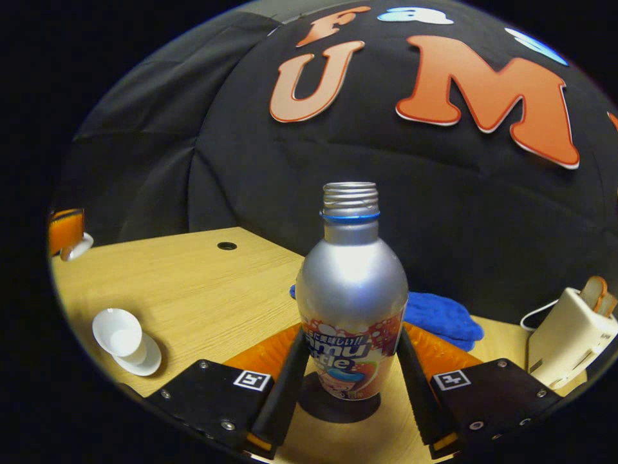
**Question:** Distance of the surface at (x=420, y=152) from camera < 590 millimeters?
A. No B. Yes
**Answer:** B.

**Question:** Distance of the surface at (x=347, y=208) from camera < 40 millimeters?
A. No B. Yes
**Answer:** A.

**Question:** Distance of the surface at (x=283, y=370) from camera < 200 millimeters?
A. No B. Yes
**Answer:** B.

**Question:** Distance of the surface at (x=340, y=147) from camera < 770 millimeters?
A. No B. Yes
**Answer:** B.

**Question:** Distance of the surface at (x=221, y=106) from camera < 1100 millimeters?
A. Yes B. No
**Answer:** A.

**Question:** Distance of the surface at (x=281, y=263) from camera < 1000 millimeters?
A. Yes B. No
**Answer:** A.

